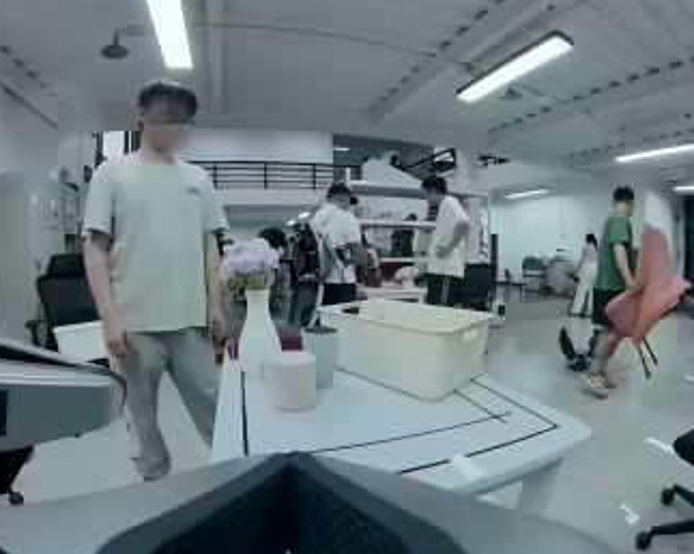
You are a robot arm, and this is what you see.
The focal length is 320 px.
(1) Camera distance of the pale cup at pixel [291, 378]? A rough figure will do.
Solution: 0.5 m
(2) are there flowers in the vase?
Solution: Yes, there are light purple flowers in it.
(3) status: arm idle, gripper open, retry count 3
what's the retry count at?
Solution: The retry count is 3.
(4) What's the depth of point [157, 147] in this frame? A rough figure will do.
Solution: 1.0 m
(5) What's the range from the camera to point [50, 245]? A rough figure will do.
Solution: 2.1 m
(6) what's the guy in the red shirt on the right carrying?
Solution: His shirt is green; he's carrying a pinkish-red chair.
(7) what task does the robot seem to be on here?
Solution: It looks like a tabletop handling task, maybe with the cups and the basket, but the exact step isn't clear.
